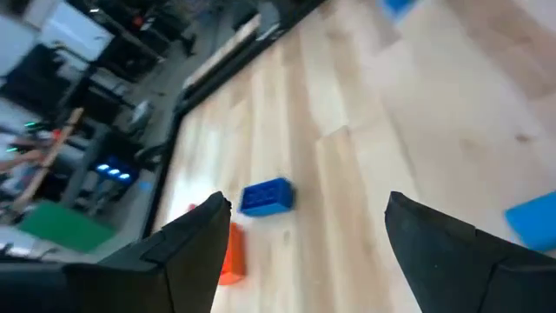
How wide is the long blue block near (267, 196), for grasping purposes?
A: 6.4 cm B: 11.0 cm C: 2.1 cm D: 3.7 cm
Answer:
D
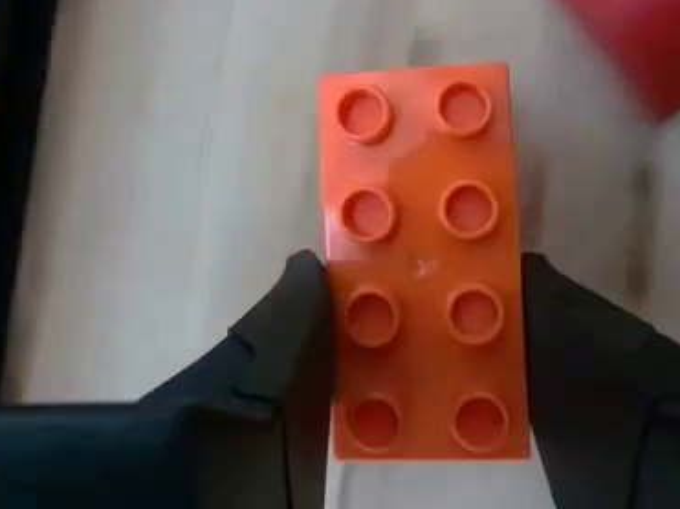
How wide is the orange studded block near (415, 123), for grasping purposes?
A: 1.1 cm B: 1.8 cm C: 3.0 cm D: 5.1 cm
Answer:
C
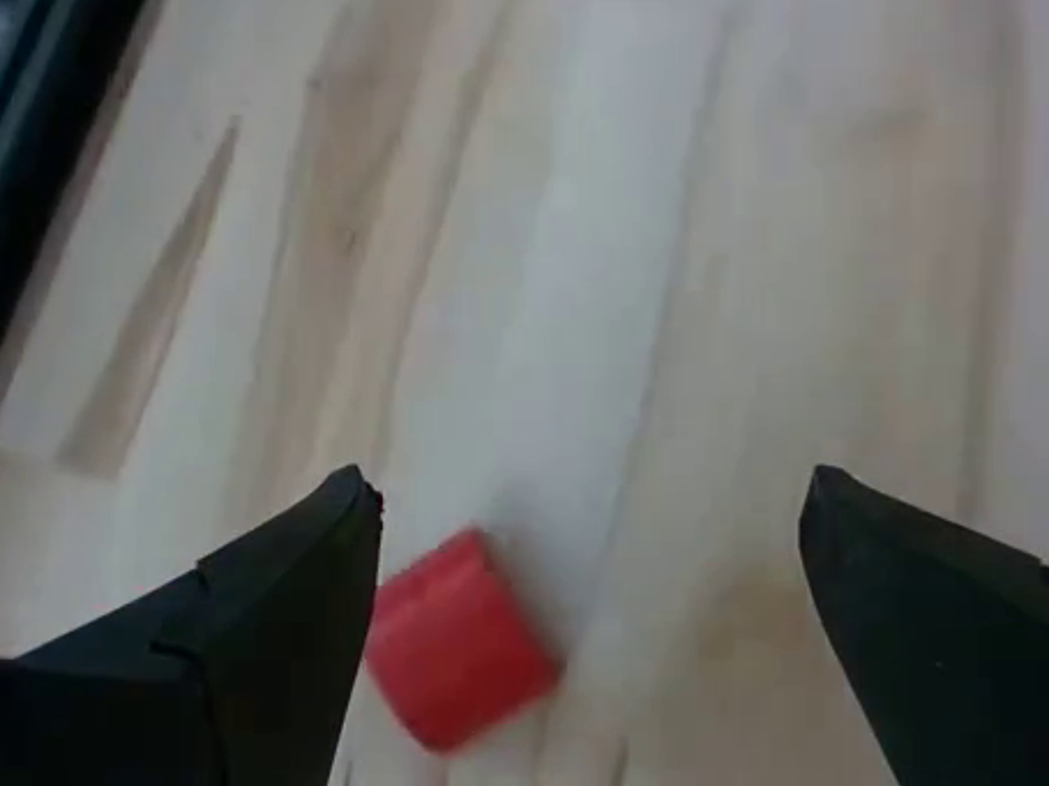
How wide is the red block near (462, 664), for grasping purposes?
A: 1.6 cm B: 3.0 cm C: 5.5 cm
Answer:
B
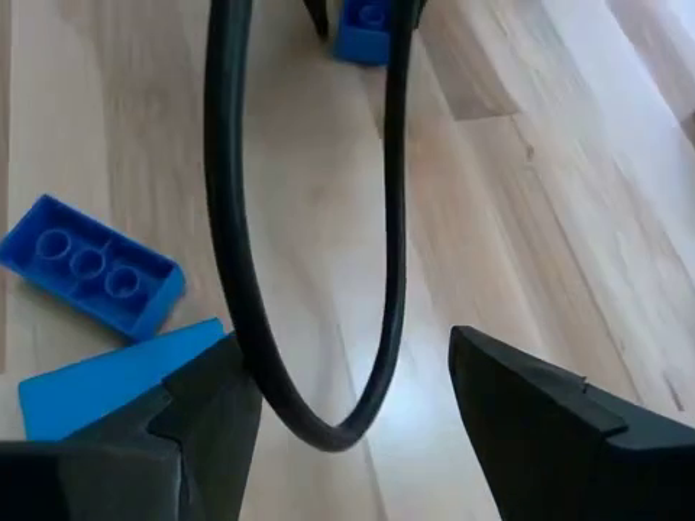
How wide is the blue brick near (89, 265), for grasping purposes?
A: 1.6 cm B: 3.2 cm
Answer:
B
